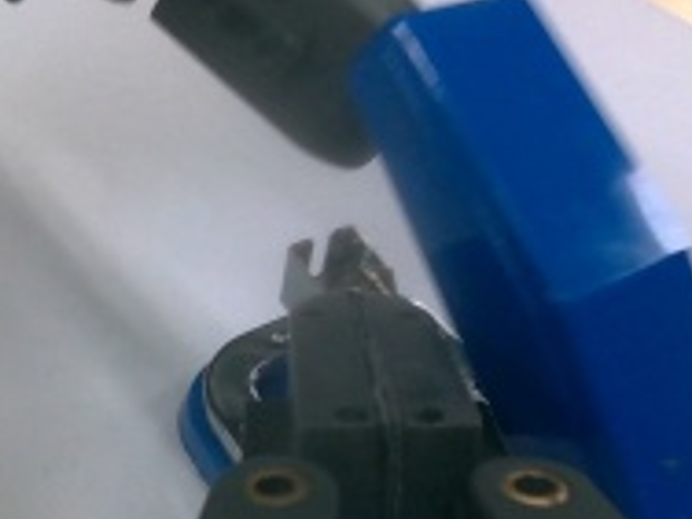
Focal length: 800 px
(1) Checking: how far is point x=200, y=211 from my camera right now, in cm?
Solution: 20.7 cm.
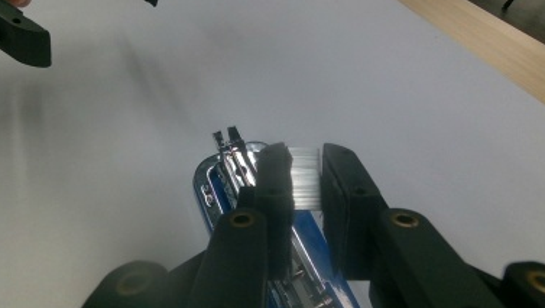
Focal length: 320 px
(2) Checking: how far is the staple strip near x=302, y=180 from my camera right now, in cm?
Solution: 9.7 cm.
